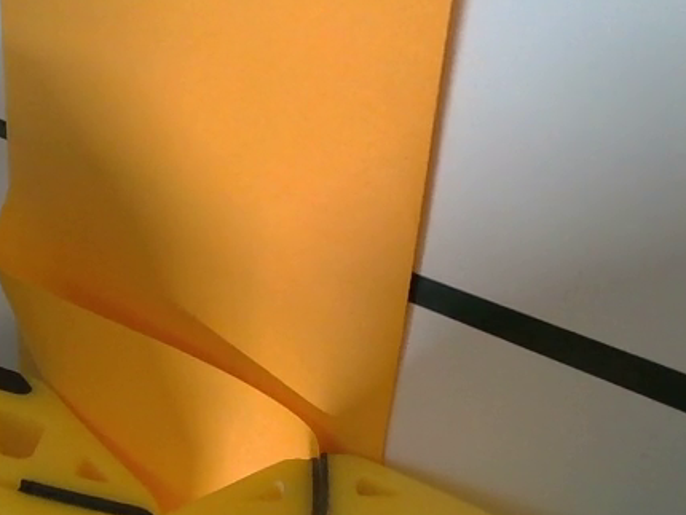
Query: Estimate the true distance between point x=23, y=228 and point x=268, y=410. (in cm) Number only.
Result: 7
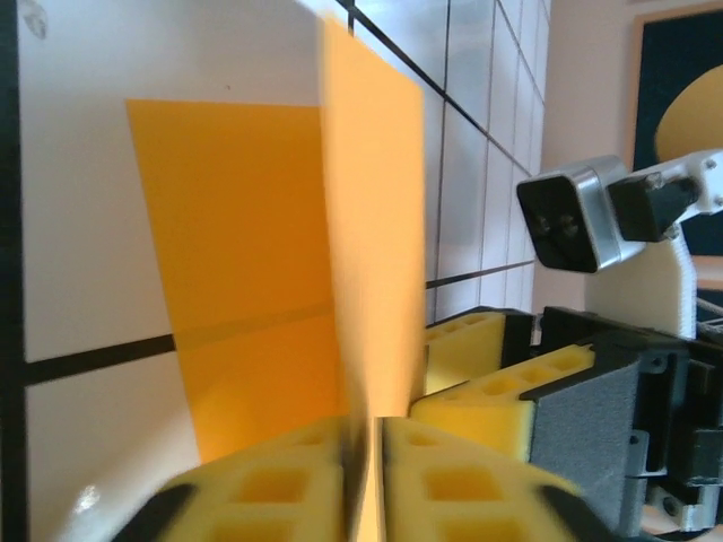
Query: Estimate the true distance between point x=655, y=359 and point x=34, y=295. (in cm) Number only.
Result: 17
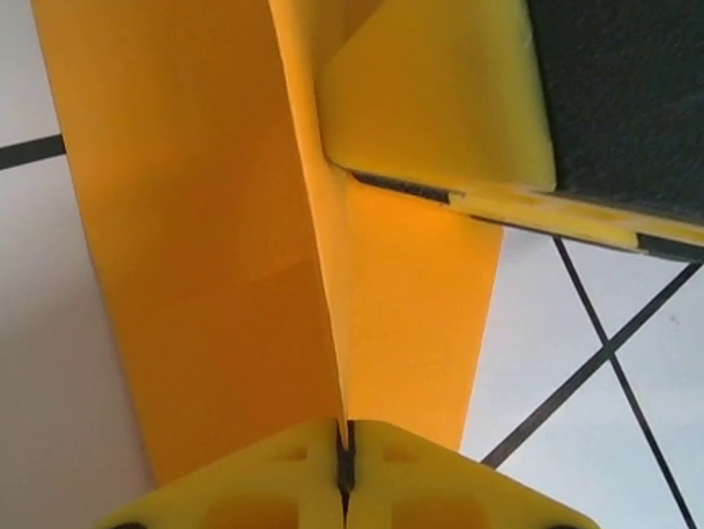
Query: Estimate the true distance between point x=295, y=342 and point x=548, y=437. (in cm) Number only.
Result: 8
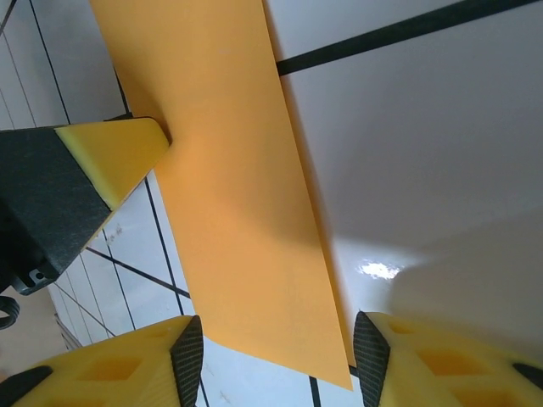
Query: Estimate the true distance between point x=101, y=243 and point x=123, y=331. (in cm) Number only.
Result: 9
